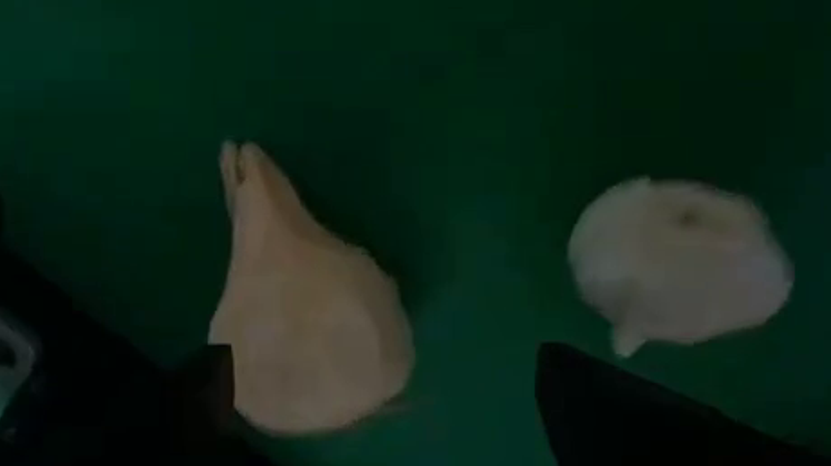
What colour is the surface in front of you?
Dark green
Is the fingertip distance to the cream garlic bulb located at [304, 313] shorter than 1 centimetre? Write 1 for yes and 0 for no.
0
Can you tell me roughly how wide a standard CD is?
A standard CD is about 12 centimetres across.
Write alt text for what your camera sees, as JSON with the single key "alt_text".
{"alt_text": "Dim view of two pale, garlic-like bulbs on a dark green surface, with dark gripper parts at the lower edge."}
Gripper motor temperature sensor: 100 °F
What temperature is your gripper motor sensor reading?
My gripper motor sensor is reading 100 °F.
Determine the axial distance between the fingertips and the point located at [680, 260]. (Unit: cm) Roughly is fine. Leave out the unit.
1
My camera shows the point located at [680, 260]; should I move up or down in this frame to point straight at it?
up
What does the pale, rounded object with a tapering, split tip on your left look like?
A garlic bulb
